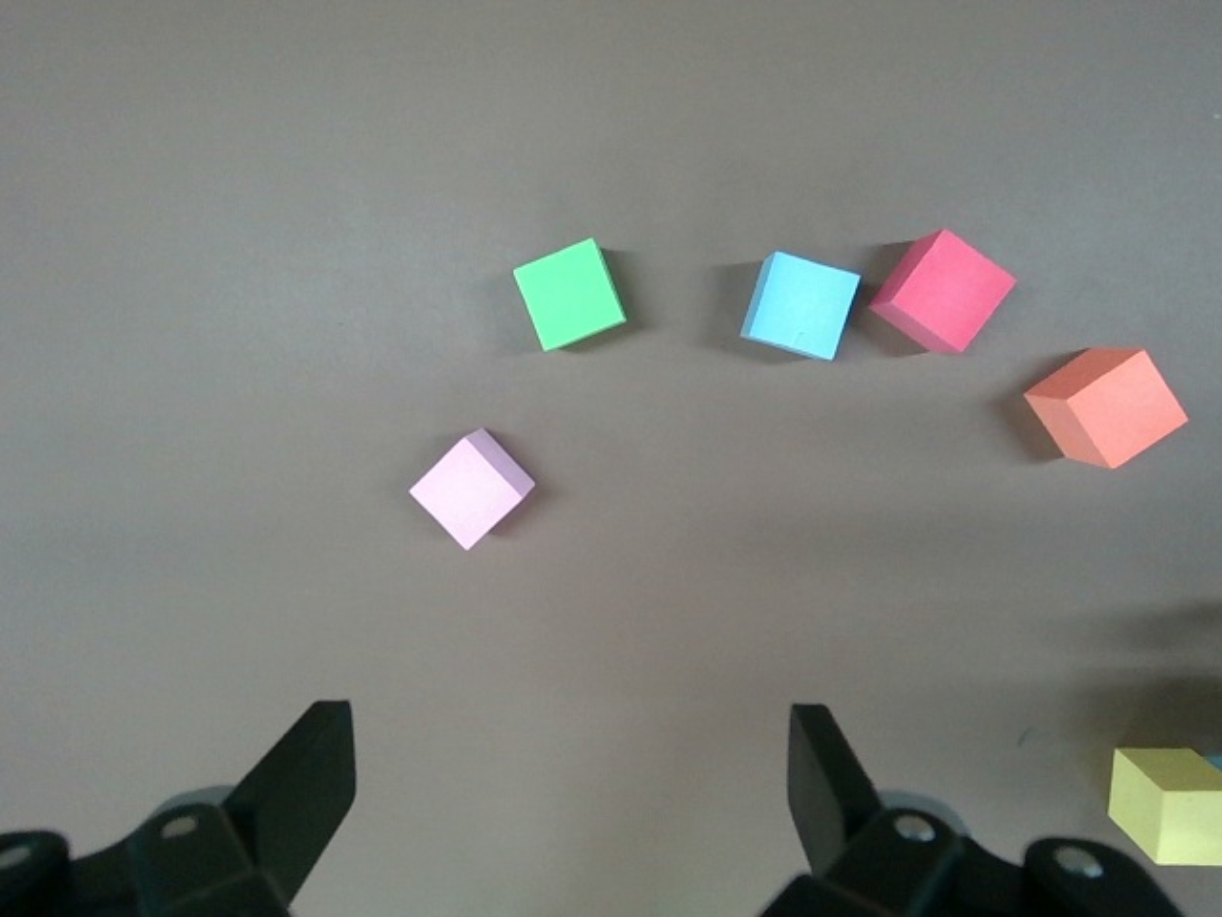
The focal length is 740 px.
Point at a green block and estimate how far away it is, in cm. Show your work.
Location: (566, 287)
Edges: (528, 311), (610, 279)
Apparent size = √((610 − 528)² + (311 − 279)²) = 88 px
True size ≈ 6.1 cm
Depth = focal length × true size ÷ apparent size = 740 × 6.1 ÷ 88 = 51.3 cm
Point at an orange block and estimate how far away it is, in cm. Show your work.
Location: (1104, 405)
Edges: (1075, 359), (1137, 452)
Apparent size = √((1137 − 1075)² + (452 − 359)²) = 112 px
True size ≈ 7.9 cm
Depth = focal length × true size ÷ apparent size = 740 × 7.9 ÷ 112 = 52.2 cm
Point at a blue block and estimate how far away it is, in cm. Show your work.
Location: (804, 297)
Edges: (754, 291), (847, 320)
Apparent size = √((847 − 754)² + (320 − 291)²) = 97 px
True size ≈ 6.7 cm
Depth = focal length × true size ÷ apparent size = 740 × 6.7 ÷ 97 = 51.1 cm
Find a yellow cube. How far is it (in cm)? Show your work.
Location: (1165, 803)
Edges: (1165, 749), (1165, 864)
Apparent size = 864 − 749 = 115 px
True size ≈ 8.5 cm
Depth = focal length × true size ÷ apparent size = 740 × 8.5 ÷ 115 = 54.7 cm
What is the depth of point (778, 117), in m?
0.54
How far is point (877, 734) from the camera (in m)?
0.62
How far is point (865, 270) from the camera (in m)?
0.56
